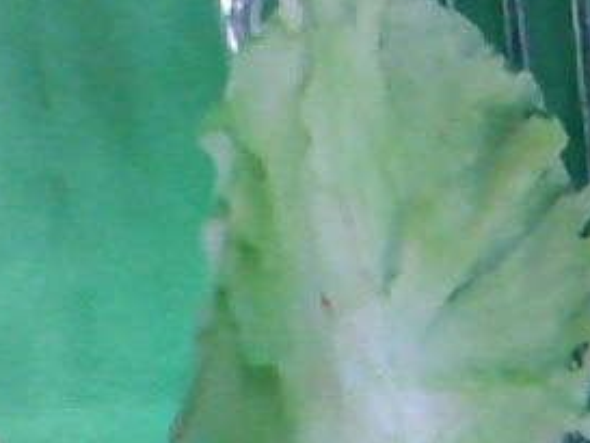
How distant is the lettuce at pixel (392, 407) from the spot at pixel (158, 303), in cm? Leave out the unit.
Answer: 4.9
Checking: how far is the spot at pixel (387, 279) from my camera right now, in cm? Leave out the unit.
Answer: 16.8
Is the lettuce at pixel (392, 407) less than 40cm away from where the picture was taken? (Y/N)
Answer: Y
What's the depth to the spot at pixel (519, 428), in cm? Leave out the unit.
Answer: 18.9
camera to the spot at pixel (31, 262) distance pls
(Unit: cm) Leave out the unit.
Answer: 19.5
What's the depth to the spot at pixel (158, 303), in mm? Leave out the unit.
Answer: 195
